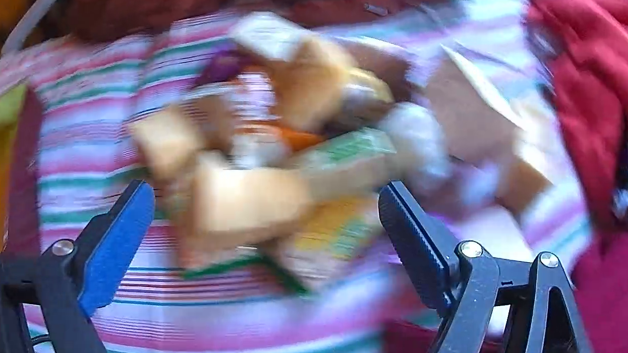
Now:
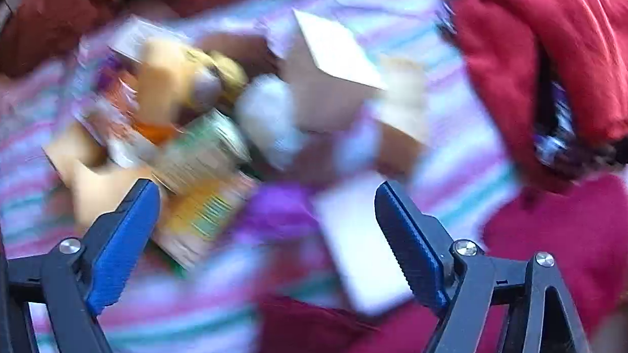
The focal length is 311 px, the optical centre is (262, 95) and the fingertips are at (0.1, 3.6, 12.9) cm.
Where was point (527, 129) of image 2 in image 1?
[610, 186]
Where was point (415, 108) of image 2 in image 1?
[546, 153]
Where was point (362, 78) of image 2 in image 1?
[512, 118]
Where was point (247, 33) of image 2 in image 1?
[394, 55]
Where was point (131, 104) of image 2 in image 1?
[263, 102]
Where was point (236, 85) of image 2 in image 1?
[380, 104]
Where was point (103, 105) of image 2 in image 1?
[223, 95]
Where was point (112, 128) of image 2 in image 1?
[237, 122]
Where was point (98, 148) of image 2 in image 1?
[206, 139]
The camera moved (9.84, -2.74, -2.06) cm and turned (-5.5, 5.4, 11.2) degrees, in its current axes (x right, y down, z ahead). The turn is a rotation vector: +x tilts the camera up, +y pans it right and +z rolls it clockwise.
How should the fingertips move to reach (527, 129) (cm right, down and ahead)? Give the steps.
In image 1: (610, 186)
Lens distortion: large, but it has little effect on this depth
Corrected for the turn = (610, 186) rotated by (5.5, -5.4, -11.2) degrees = (553, 89)
Shift in y = 89 − 129 = -40 px
Pixels from centre = 89 − 95 = -6 px
Depth = (focal length × move down − pixels from centre × move ahead) ÷ shift = (311 × (-2.74) − (-6) × (-2.06)) ÷ (-40) = (-852.14 − 12.36) ÷ (-40) = -864.5 ÷ (-40) = 21.6 cm
Right of the camera ≈ 25.4 cm
Down from the camera ≈ 3.3 cm
Offset = (right, down, depth) − fingertips = (25.4, 3.3, 21.6) − (0.1, 3.6, 12.9) = (25.3, -0.3, 8.7) cm
Between the fingers? no
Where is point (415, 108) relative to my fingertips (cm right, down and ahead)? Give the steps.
In image 1: (546, 153)
Lens distortion: too large to triangulate
Depth ≈ 22.6 cm
Right of the camera ≈ 12.2 cm
Down from the camera ≈ 1.0 cm
Offset = (right, down, depth) − fingertips = (12.2, 1.0, 22.6) − (0.1, 3.6, 12.9) = (12.1, -2.6, 9.7) cm
Between the fingers? no
